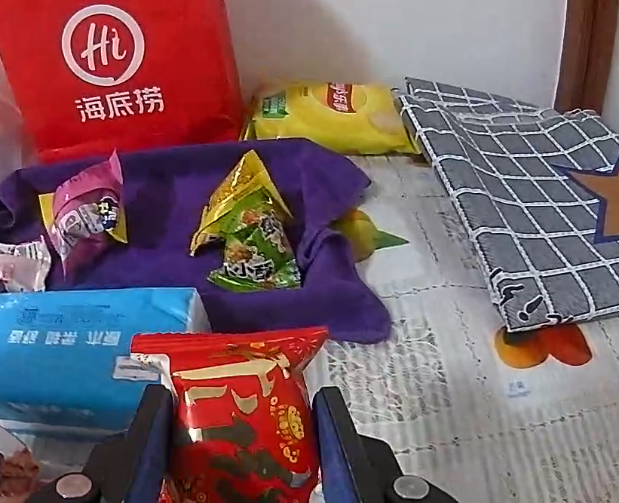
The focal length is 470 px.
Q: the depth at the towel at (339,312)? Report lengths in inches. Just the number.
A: 12.1
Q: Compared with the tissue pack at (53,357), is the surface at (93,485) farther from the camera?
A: no
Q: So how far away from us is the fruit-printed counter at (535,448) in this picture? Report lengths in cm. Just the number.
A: 24.6
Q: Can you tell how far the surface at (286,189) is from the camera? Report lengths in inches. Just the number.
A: 17.1
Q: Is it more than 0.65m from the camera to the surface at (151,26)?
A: no
